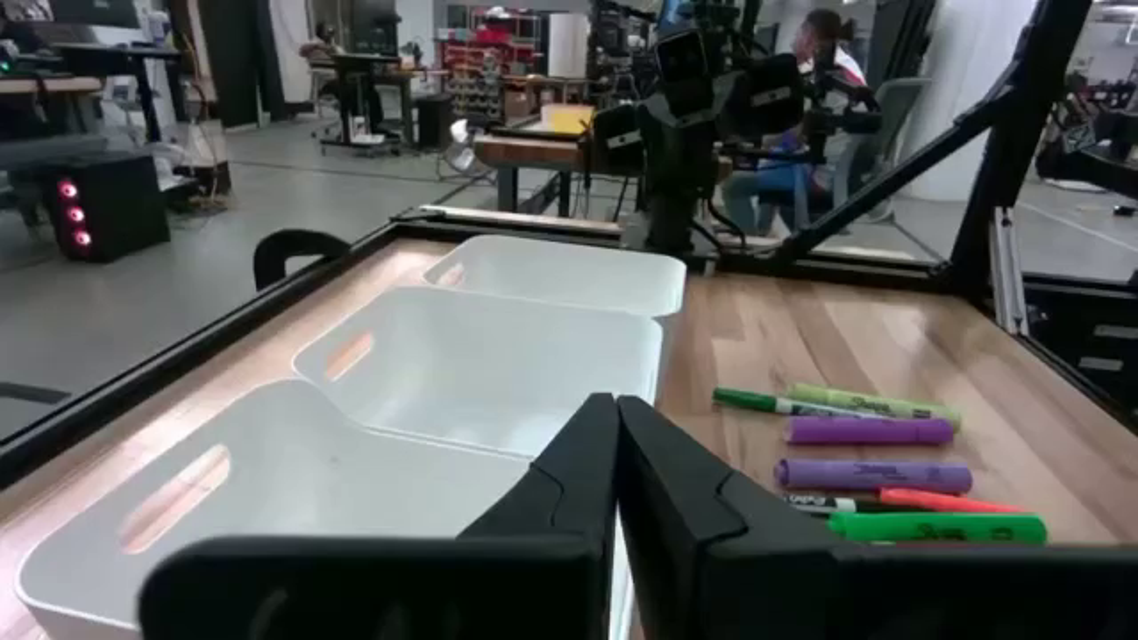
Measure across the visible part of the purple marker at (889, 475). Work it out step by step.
True size: about 12.0 cm
Endpoints: (775, 472), (971, 478)
Apparent size = sqrt((971 - 775)^2 + (478 - 472)^2) = 196 px
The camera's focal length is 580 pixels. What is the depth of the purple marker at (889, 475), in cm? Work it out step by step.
Depth = focal length * true size / apparent size = 580 * 12.0 / 196 = 35.5 cm
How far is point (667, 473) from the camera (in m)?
0.075
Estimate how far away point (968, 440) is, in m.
0.416
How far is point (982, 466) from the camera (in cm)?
38.8
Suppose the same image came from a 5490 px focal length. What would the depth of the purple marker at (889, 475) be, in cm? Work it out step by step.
Depth = focal length * true size / apparent size = 5490 * 12.0 / 196 = 336.1 cm
